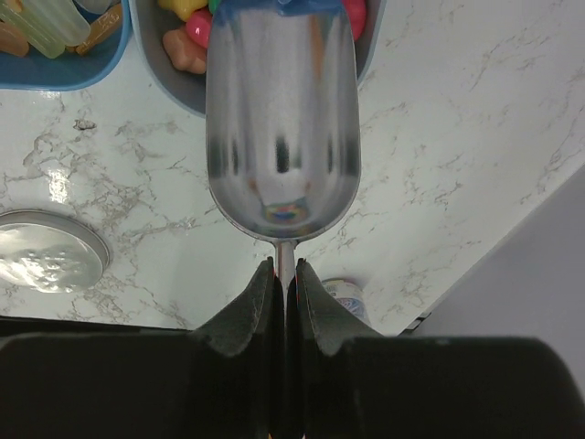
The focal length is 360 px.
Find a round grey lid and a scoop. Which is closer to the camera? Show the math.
Round grey lid: pixel (51, 253), depth: about 26.7 cm
Scoop: pixel (283, 118), depth: about 11.7 cm
Comparison: 11.7 < 26.7
Answer: scoop
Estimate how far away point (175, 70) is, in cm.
17.2
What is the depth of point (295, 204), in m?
0.122
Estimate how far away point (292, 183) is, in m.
0.120
